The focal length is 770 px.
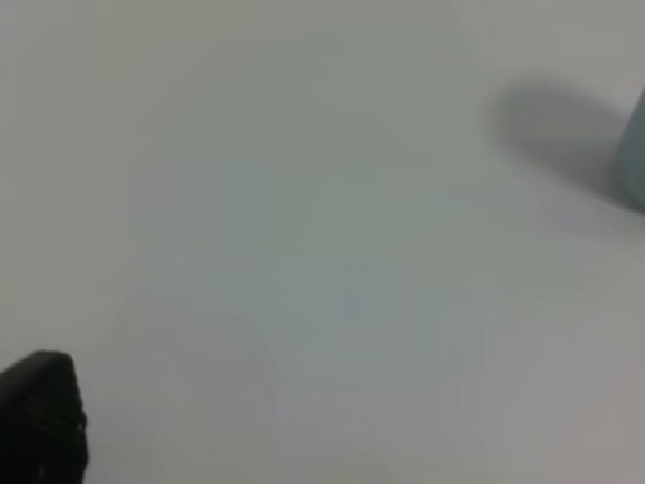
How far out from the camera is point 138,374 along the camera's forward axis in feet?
1.104

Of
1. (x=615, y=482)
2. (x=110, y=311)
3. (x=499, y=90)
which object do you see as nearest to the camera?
(x=615, y=482)

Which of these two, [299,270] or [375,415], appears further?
[299,270]

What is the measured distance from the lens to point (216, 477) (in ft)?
1.014

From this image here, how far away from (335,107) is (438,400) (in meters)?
0.187

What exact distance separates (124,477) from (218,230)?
127 millimetres

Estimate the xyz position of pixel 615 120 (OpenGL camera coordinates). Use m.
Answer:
(0.167, 0.070, -0.436)

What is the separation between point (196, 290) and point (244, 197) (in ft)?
0.202

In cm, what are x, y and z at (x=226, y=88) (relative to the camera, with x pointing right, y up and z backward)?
(-5.6, 9.0, -44.9)

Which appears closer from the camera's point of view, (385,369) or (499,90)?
(385,369)

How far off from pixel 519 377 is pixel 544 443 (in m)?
0.030

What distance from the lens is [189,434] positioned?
1.050ft

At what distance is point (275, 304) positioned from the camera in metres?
0.359

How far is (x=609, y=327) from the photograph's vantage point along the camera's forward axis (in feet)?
1.159

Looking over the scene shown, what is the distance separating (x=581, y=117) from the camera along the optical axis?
0.437 m

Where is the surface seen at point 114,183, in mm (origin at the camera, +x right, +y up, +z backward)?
(-109, 31, -404)

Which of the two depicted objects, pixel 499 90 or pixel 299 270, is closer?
pixel 299 270

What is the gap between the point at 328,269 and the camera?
0.371 m

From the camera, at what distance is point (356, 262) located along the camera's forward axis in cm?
37.4

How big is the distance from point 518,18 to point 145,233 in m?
0.277

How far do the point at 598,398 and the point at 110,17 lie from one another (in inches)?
14.31

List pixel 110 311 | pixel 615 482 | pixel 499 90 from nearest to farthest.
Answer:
pixel 615 482 < pixel 110 311 < pixel 499 90

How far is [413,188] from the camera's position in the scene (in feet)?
1.326
